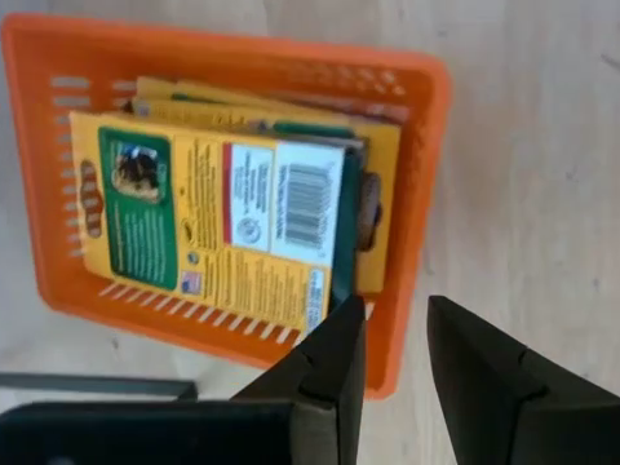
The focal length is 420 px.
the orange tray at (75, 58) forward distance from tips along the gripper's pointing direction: 78 millimeters
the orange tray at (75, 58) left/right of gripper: left
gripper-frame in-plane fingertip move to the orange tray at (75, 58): left 120 millimeters / up 65 millimeters
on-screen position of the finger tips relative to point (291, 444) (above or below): above
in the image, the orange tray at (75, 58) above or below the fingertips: above
